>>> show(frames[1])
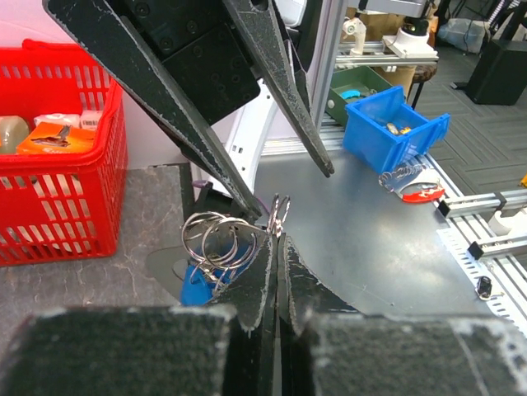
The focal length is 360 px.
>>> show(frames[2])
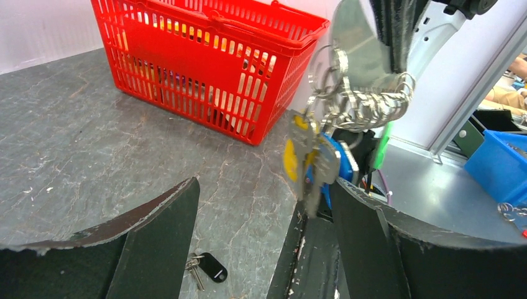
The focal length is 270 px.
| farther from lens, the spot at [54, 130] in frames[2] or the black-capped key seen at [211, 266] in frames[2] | The spot at [54, 130] in frames[2] |
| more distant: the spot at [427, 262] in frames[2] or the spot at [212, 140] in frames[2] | The spot at [212, 140] in frames[2] |
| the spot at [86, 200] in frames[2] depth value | 0.39 metres |
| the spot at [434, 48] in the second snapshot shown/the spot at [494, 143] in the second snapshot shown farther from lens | The spot at [494, 143] in the second snapshot shown |
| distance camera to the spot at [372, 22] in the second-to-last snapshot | 1.28 metres |
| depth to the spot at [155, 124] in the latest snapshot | 0.58 metres |
